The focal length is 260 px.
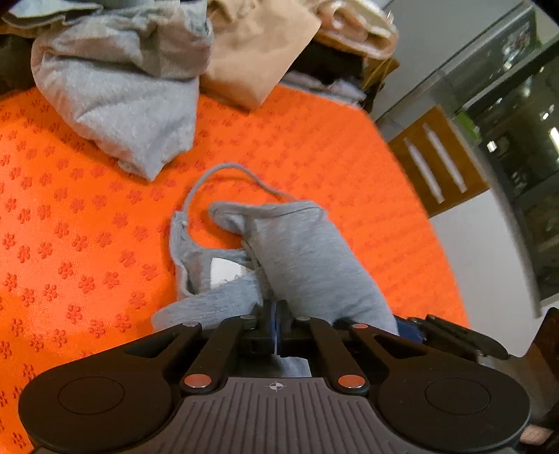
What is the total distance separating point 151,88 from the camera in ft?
0.531

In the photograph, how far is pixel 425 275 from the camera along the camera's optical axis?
36.1 cm

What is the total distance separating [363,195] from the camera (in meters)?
0.346

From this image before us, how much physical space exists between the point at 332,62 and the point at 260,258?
1.254 feet

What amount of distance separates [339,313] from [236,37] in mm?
285

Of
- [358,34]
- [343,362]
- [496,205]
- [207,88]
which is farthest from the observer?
[496,205]

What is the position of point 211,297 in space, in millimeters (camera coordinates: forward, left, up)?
(136, 35, -29)

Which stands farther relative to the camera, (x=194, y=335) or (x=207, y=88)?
(x=207, y=88)

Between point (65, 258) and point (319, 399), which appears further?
point (65, 258)

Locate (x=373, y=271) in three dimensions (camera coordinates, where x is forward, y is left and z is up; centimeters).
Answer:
(28.8, -11.4, -3.3)

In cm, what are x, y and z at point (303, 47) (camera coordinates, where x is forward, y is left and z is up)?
(24.2, -3.3, 23.0)

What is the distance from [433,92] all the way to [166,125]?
1292 mm

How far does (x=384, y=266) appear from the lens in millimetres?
304

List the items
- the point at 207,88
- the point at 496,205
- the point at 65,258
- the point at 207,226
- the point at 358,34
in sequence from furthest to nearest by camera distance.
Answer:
the point at 496,205 > the point at 358,34 > the point at 207,88 > the point at 207,226 > the point at 65,258

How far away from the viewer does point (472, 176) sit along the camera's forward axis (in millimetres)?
787

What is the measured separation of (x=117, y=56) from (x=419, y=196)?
110.7cm

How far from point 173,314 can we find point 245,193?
137mm

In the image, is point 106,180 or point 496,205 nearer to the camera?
point 106,180

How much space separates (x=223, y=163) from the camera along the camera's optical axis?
223 mm

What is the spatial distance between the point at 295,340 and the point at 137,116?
18.1cm

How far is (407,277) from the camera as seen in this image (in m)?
0.327

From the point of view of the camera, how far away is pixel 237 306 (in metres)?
0.140

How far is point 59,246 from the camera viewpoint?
5.05 inches
